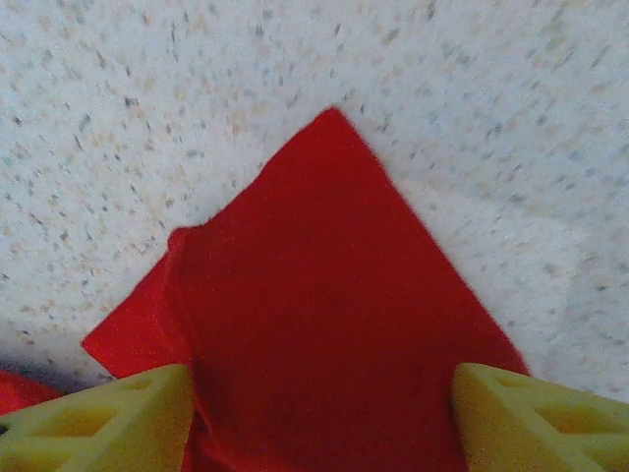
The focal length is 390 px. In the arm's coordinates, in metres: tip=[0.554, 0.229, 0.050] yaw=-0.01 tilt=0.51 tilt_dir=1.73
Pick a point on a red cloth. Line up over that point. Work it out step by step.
Red cloth: at (317, 314)
Going straight down, the gripper lands at: (326, 365)
Error right in the image ≈ -0.003 m
Error up in the image ≈ 0.014 m
Image right, in the arm's axes = (cos(yaw), sin(yaw)) = (cos(-0.01), sin(-0.01)) = (1.000, -0.010)
Image up, in the arm's axes = (-sin(yaw), cos(yaw)) = (0.010, 1.000)
Move = error right · image right + error up · image up = -0.003 · (1.000, -0.010) + 0.014 · (0.010, 1.000) = (-0.003, 0.014) m
Target = tip + move = (0.554, 0.229) + (-0.003, 0.014) = (0.551, 0.243) m
Distance to move = √((-0.003)² + 0.014²) = 0.014 m
Lined up before moving (within 0.02 m)? 0.014 < 0.02, so yes
